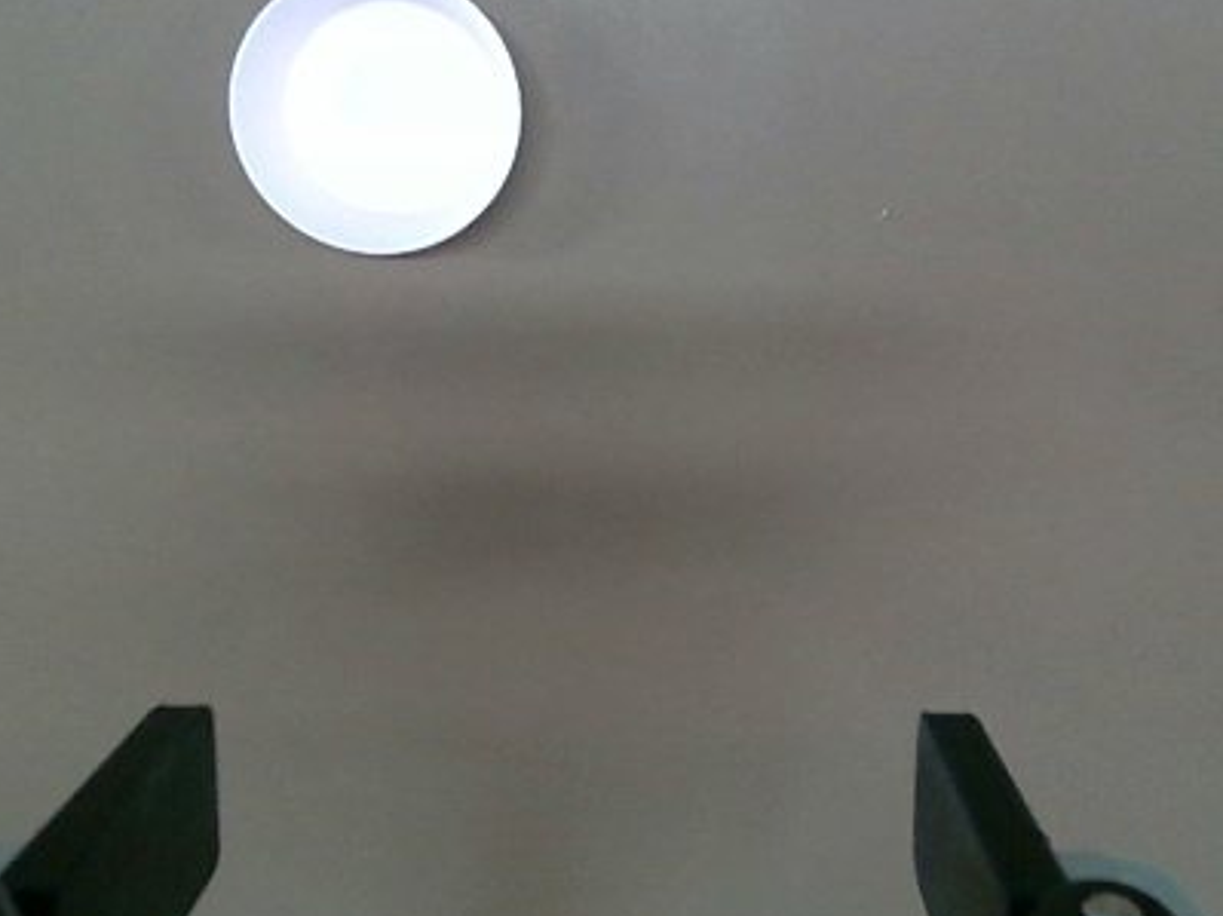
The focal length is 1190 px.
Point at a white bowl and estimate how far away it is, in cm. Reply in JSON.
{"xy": [375, 96], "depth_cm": 52.9}
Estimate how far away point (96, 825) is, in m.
0.119
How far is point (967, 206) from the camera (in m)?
0.549
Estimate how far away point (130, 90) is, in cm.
52.7
